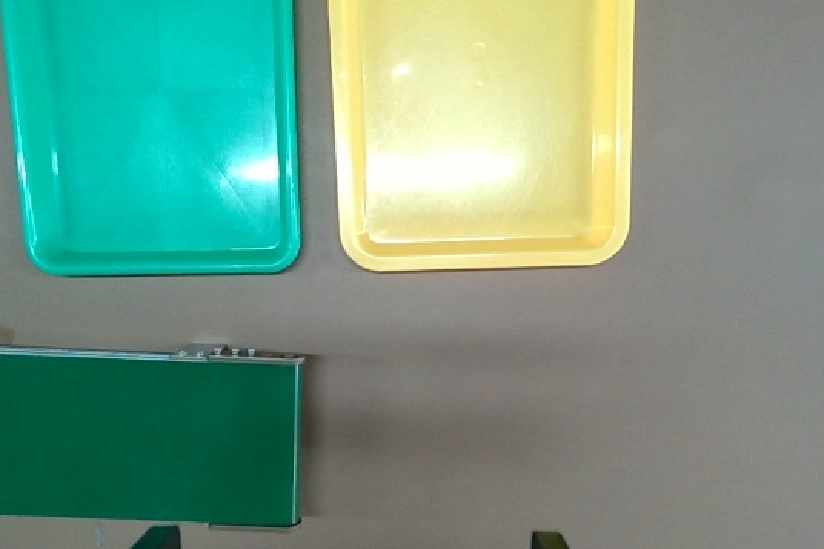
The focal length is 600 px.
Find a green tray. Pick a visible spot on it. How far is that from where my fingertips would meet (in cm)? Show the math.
Where the fingertips would meet: pixel (361, 545), depth ≈ 16.4 cm
Green tray: pixel (152, 63), depth ≈ 54.2 cm
Ahead = object depth - fingertip depth = 54.2 - 16.4 = 37.8 cm
Right of the fingertips ≈ -21.6 cm
Down from the fingertips ≈ -30.2 cm
Total distance = sqrt(ahead^2 + right^2 + down^2) = sqrt(37.8^2 + (-21.6)^2 + (-30.2)^2) = 53.0 cm
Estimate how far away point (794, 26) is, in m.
0.541
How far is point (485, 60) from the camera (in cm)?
54.3
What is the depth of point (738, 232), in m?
0.569
